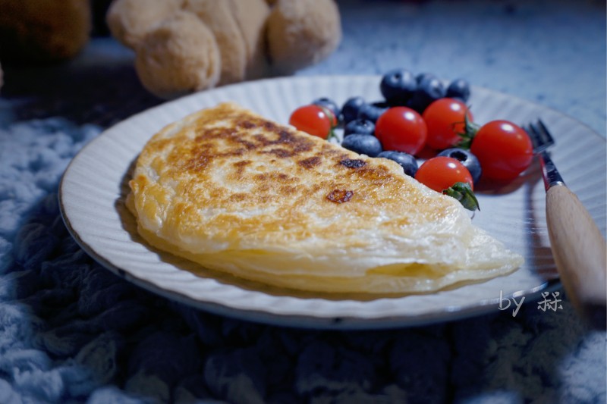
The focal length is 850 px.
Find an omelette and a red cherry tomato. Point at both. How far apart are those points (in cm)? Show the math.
Omelette: pixel (300, 211), depth ≈ 33.2 cm
Red cherry tomato: pixel (502, 149), depth ≈ 39.3 cm
Offset in the image plane ≈ 9.8 cm
Depth offset = 39.3 - 33.2 = 6.1 cm
Total distance = √(offset in the image plane² + depth offset²) = √(9.8² + 6.1²) = 11.5 cm
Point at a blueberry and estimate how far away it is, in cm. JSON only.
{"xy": [363, 144], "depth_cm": 40.8}
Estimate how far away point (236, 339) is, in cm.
31.3
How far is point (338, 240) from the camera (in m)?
0.317
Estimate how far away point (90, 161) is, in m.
0.380
